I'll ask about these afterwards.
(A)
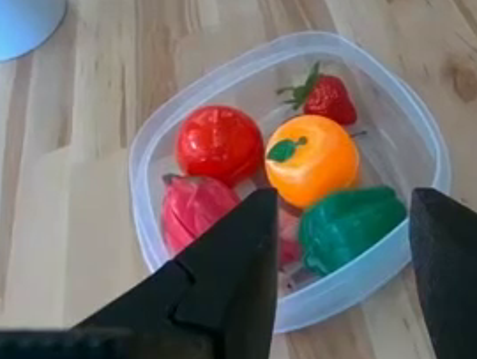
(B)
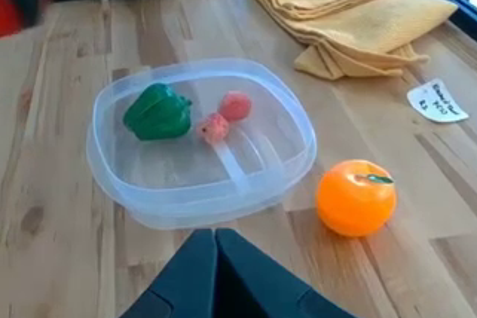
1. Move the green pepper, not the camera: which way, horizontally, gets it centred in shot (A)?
left
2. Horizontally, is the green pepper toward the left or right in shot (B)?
left
